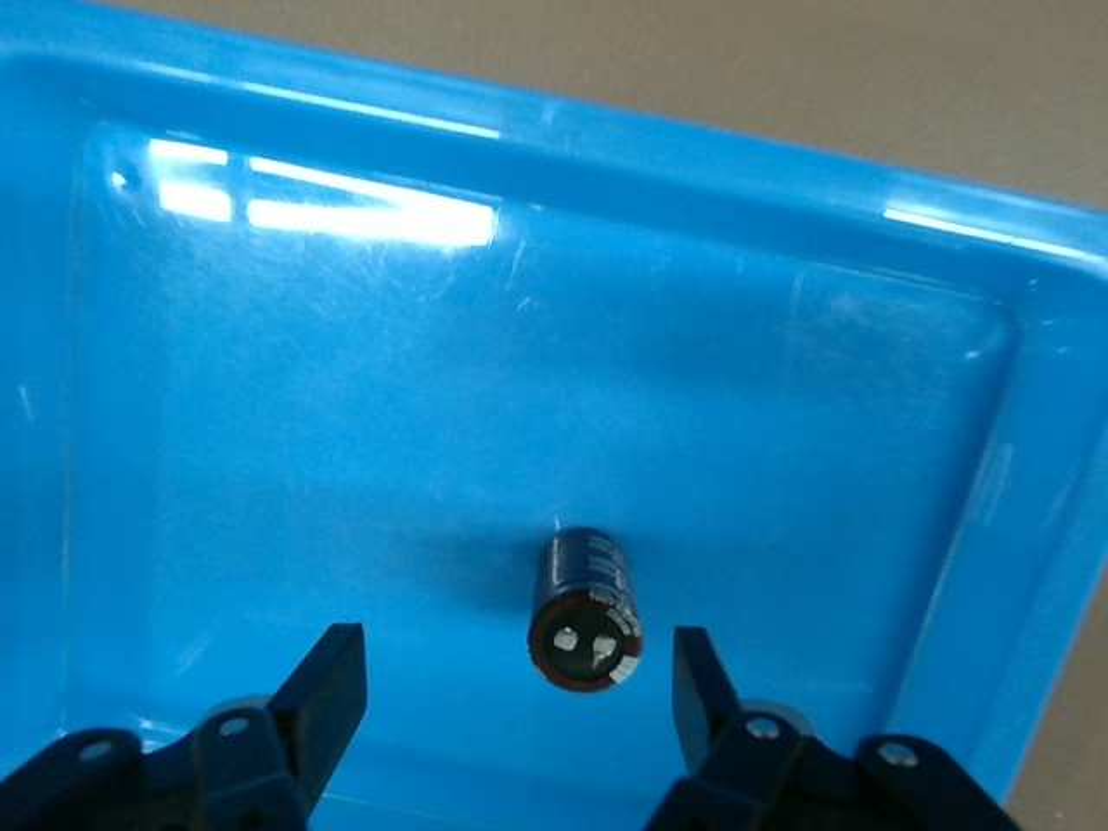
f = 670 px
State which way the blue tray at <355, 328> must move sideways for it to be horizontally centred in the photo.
Right
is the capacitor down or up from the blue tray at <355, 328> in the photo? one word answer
Down
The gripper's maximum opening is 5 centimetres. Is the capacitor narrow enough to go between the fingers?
Yes
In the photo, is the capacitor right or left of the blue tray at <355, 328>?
Right
